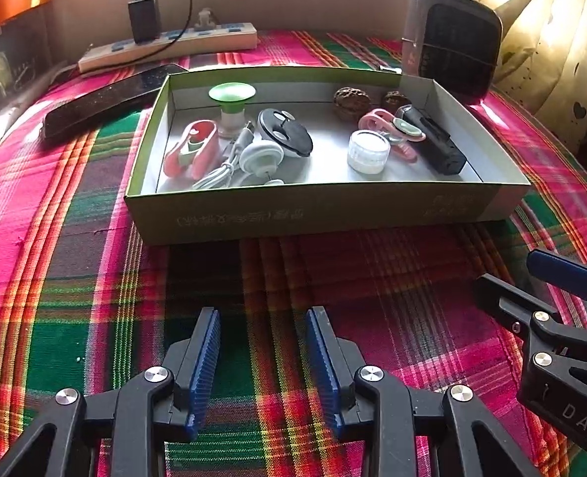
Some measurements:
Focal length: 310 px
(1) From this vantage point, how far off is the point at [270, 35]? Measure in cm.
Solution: 41.2 centimeters
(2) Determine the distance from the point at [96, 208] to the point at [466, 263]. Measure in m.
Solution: 0.226 meters
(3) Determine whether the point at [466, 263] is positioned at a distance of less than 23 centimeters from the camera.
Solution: yes
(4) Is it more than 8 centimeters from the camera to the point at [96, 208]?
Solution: yes
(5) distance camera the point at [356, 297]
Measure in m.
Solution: 0.140 meters
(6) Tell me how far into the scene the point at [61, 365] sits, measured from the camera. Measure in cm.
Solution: 10.1 centimeters
